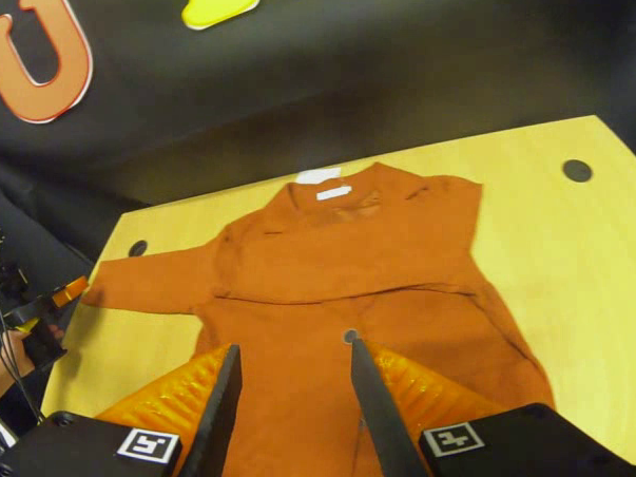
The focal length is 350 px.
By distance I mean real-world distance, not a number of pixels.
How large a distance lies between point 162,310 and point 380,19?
2.025 ft

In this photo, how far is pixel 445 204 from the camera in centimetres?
47.7

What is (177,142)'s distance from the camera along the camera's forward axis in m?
0.549

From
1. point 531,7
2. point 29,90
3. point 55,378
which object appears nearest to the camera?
point 531,7

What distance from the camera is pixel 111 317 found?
57.3cm

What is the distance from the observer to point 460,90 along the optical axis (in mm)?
465

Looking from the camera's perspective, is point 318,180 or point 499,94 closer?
point 499,94

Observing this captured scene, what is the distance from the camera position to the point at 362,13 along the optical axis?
359 mm

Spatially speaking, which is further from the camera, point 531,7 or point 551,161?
point 551,161

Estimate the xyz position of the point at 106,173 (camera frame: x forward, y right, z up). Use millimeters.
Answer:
(601, -443, 146)

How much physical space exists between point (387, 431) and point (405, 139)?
0.560 m

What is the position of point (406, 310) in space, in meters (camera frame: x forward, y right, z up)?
(0.407, 0.111, -0.103)

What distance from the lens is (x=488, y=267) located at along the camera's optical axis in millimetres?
411

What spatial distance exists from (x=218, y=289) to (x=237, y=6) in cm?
47.8

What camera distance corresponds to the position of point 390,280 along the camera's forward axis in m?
0.428

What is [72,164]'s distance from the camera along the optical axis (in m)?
0.568

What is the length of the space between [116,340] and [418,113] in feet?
2.316

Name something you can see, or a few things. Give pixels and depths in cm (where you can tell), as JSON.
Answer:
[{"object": "soft rust-orange garment", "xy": [353, 283], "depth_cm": 44.5}, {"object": "smooth pale-wood tabletop", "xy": [617, 293]}]
